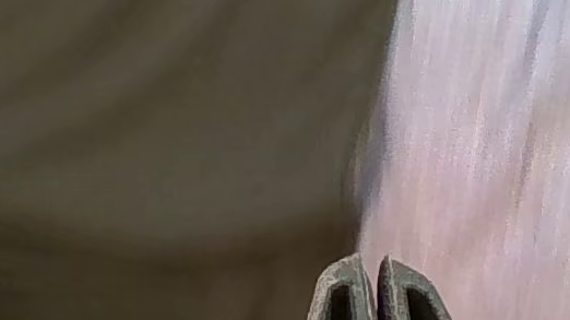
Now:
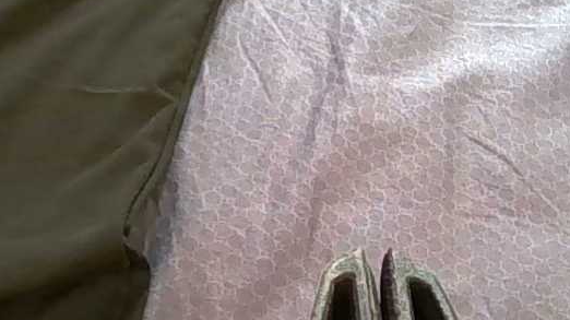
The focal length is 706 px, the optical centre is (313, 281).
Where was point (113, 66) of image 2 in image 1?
out of view
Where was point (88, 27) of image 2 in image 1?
out of view
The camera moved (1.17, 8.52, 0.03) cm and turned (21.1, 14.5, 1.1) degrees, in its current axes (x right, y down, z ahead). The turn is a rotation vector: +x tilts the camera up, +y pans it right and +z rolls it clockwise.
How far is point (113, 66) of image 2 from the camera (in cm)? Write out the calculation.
Same point in image 1: out of view, so can't triangulate
Depth ≈ 32.9 cm
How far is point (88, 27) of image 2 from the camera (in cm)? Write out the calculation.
Same point in image 1: out of view, so can't triangulate
Depth ≈ 33.9 cm
